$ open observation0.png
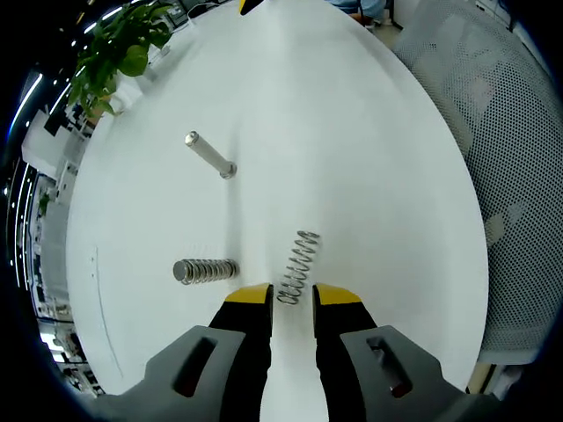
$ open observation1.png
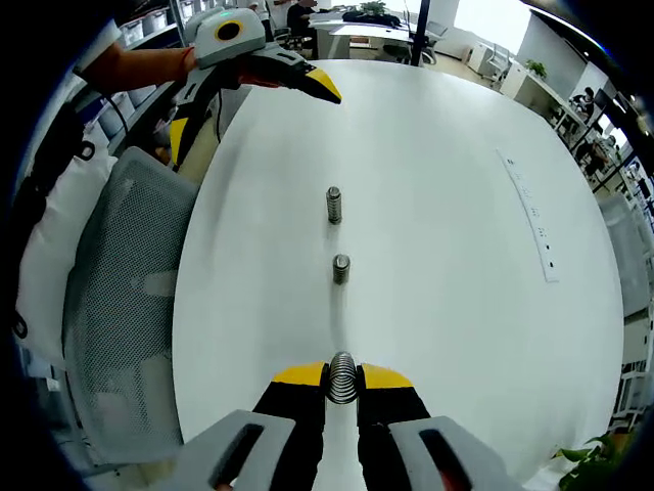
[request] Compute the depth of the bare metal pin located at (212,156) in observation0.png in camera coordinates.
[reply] roughly 5.4 in
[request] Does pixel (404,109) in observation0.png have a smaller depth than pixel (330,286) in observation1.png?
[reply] yes
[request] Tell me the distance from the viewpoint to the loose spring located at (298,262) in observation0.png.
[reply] roughly 5.2 in
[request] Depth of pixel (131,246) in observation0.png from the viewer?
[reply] roughly 7.0 in
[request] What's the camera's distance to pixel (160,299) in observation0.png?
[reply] roughly 5.9 in
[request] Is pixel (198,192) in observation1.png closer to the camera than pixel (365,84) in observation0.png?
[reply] no
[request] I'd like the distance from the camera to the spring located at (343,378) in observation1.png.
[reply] roughly 3.9 in
